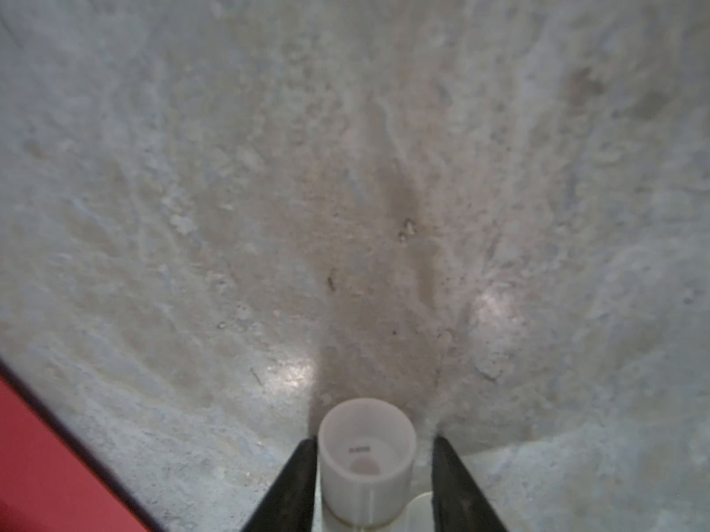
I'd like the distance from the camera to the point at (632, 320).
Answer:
71 mm.
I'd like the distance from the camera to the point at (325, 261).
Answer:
75 mm.
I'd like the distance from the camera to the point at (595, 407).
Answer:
80 mm.
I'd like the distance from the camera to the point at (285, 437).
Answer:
96 mm.
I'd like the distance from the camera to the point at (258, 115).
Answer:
67 mm.
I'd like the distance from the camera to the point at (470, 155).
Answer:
64 mm.
